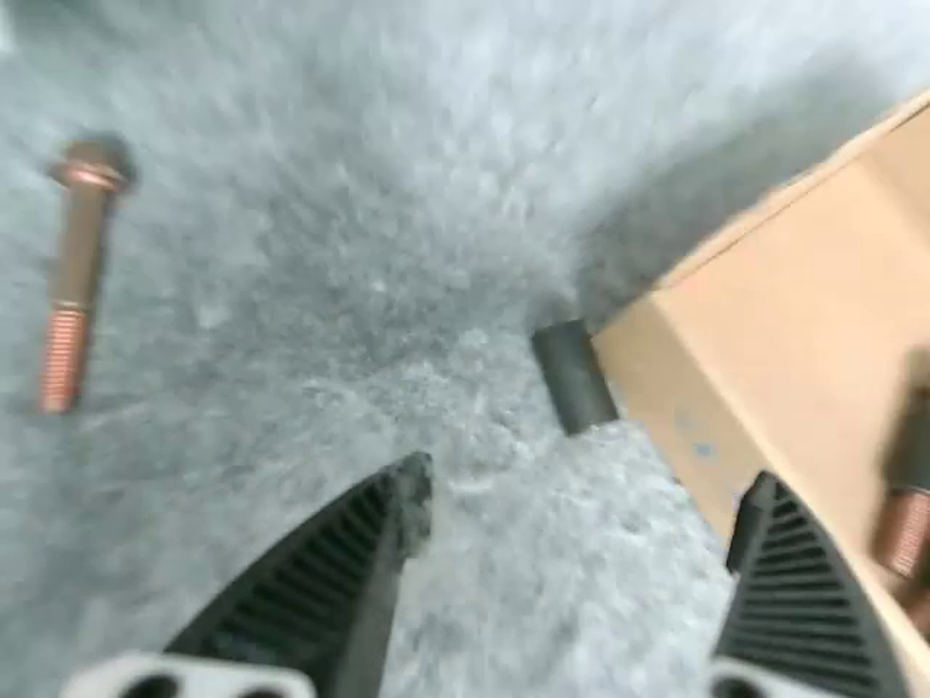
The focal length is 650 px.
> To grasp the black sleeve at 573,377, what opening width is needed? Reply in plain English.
I'd estimate 18 mm.
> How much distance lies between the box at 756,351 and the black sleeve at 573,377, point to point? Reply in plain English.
That's roughly 76 mm.
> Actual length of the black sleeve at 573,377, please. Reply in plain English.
Roughly 33 mm.
